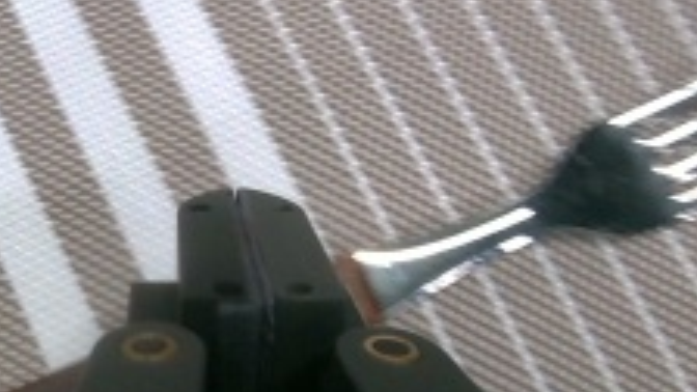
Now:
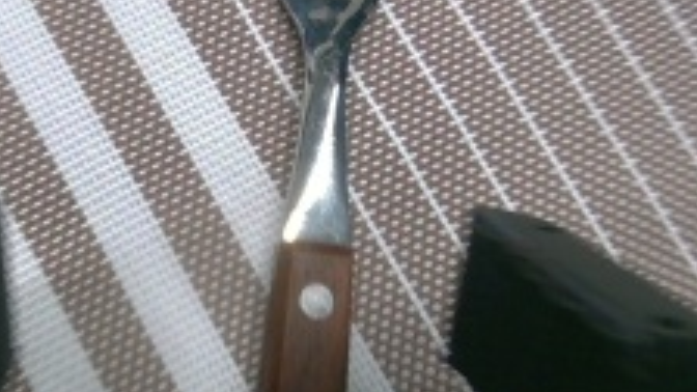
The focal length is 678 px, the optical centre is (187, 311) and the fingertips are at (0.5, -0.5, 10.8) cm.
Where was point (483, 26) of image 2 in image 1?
[517, 57]
